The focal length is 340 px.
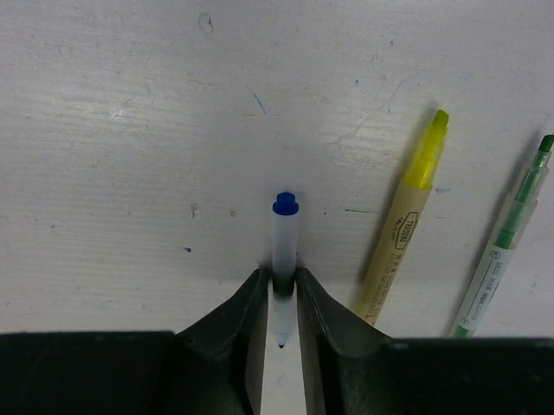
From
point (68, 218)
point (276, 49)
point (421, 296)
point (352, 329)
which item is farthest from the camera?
point (421, 296)

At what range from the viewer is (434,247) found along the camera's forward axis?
14.3 cm

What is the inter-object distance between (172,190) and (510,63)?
0.120 meters

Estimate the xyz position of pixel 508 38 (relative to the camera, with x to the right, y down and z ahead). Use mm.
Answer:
(67, -52, 101)

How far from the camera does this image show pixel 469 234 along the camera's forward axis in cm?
13.9

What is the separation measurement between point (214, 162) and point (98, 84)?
0.142 feet

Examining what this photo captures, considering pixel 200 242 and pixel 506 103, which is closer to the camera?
pixel 506 103

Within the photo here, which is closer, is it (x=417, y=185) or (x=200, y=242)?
(x=417, y=185)

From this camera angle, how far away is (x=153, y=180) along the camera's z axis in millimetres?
125

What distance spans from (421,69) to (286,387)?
0.178 metres

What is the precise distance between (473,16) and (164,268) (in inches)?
5.63

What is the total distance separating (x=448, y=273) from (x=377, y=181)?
6.0 cm

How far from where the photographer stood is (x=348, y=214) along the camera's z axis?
0.133 meters

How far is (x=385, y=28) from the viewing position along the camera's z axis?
0.099 m

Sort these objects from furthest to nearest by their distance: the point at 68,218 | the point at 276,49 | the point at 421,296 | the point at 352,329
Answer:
the point at 421,296 → the point at 68,218 → the point at 276,49 → the point at 352,329

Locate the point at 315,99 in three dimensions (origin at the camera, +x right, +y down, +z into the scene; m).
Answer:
(0.010, -0.037, 0.110)

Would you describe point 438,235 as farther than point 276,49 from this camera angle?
Yes

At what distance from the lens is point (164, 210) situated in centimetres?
13.2

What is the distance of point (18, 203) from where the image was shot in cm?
12.9

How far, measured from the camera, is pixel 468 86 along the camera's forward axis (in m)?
0.108

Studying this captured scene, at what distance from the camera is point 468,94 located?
0.358 feet

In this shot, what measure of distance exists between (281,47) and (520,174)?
0.097m

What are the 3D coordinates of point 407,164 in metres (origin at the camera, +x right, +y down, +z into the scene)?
(0.044, -0.017, 0.122)
